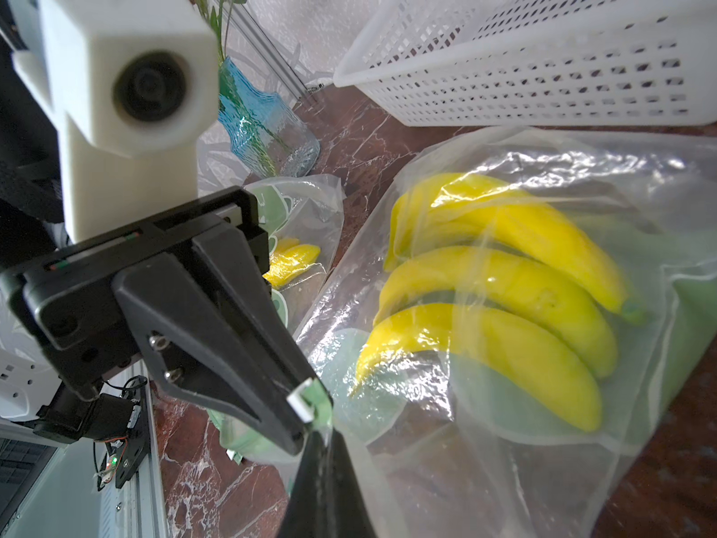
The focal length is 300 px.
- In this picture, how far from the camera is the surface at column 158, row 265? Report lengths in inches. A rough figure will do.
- 4 inches.
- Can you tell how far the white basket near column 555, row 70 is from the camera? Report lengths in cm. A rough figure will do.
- 20 centimeters.
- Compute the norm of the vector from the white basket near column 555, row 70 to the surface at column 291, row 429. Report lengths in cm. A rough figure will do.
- 24 centimeters.
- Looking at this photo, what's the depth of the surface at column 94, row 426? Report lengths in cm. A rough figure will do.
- 41 centimeters.
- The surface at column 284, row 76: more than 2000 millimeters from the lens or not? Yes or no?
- No.
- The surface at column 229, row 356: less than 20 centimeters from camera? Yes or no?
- Yes.
